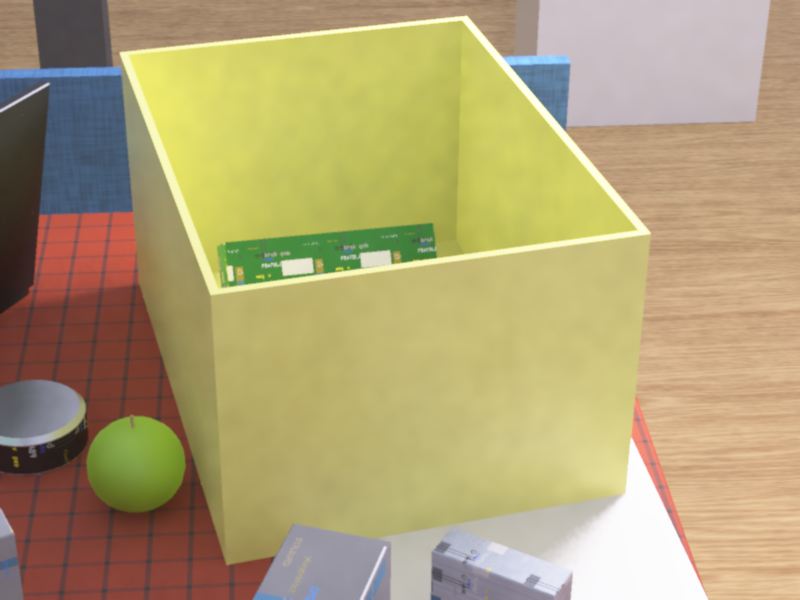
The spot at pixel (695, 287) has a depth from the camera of 3.0 m.
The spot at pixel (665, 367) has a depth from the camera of 2.8 m.
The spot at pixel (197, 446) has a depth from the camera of 1.3 m.
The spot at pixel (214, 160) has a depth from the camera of 1.5 m.
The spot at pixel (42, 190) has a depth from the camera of 1.7 m.
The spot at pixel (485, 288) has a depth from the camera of 1.1 m.
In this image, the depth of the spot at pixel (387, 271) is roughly 1.1 m.
